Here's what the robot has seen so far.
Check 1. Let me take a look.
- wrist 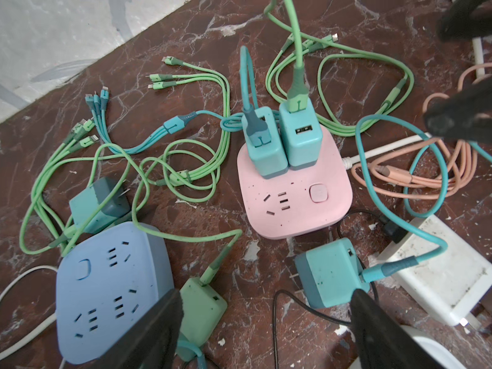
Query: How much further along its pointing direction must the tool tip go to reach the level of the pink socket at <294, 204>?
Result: approx. 9.6 centimeters
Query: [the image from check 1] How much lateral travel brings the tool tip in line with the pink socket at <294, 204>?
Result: right by 2.7 centimeters
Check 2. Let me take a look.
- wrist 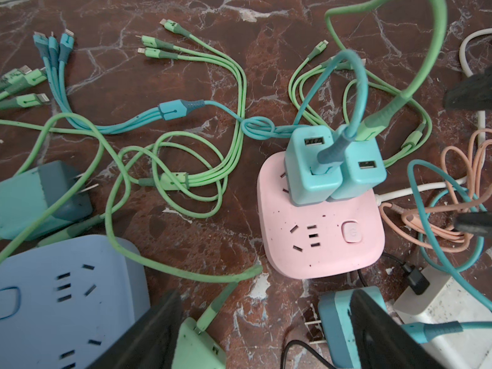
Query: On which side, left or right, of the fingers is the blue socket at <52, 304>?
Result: left
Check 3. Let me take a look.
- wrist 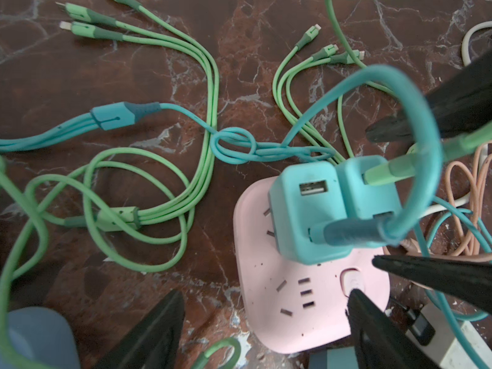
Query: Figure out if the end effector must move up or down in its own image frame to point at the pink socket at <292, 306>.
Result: down
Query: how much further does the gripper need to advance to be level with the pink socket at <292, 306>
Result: approx. 1.7 centimeters
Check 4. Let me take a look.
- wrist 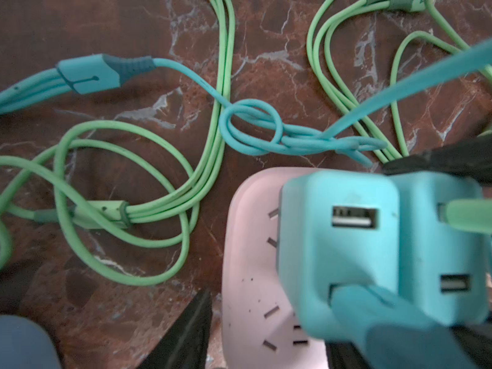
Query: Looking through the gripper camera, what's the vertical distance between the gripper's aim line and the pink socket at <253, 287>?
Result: up by 0.9 centimeters
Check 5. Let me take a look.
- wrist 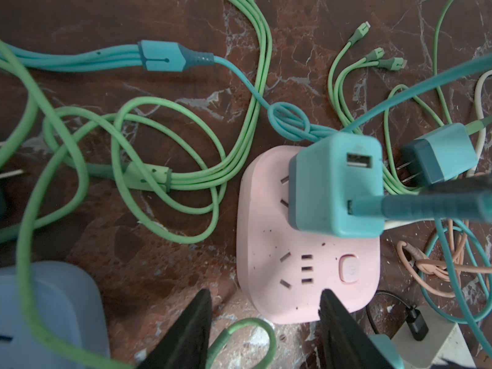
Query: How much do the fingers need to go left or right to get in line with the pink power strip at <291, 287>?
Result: right by 1.5 centimeters
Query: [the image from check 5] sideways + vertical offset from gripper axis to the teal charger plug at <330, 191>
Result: right by 2.6 centimeters / up by 4.9 centimeters
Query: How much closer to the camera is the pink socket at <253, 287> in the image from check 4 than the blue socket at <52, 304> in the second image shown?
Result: 3.6 centimeters
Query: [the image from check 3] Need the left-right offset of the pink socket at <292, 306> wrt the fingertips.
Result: right by 1.6 centimeters
